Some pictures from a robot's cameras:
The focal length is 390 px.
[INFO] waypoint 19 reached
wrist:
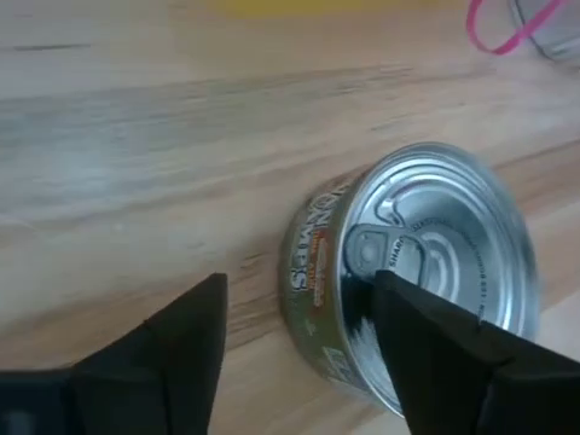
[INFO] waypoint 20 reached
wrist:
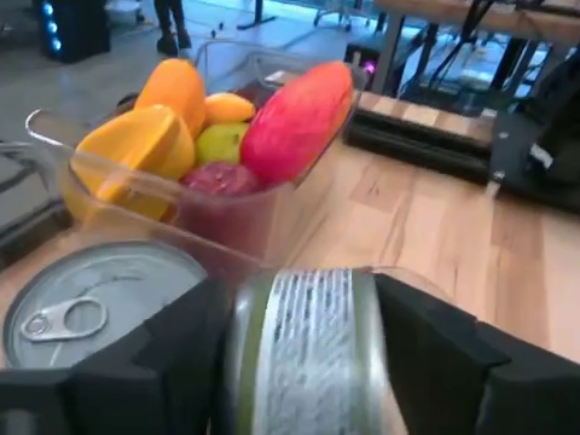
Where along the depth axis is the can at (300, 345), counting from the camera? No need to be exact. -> ~0.08 m
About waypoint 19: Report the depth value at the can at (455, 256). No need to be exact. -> ~0.12 m
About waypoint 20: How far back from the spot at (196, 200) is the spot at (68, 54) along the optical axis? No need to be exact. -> ~2.74 m
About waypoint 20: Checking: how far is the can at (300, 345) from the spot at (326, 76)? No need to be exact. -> ~0.26 m
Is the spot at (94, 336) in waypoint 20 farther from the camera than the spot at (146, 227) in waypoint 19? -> yes
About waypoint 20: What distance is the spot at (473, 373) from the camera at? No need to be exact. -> ~0.06 m
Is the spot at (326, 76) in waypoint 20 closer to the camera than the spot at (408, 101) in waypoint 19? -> no
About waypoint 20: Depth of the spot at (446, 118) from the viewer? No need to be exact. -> ~0.56 m
